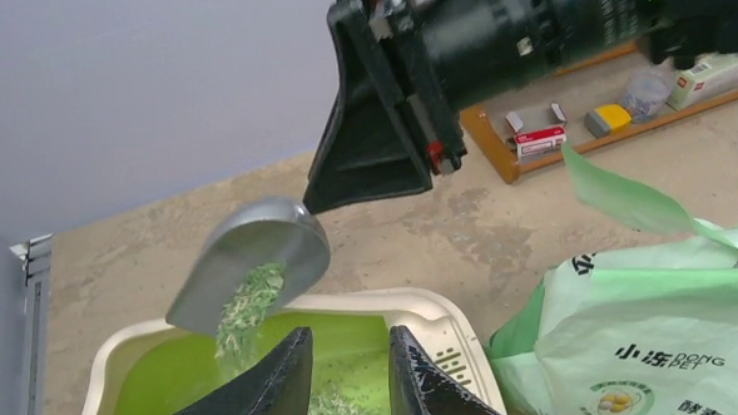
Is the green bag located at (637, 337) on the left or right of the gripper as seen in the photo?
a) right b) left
a) right
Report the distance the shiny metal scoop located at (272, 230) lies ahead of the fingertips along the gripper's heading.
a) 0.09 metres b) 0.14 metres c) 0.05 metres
b) 0.14 metres
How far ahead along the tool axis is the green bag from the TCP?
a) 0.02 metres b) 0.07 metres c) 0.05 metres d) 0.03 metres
b) 0.07 metres
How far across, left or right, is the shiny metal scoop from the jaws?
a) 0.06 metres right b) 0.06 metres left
b) 0.06 metres left
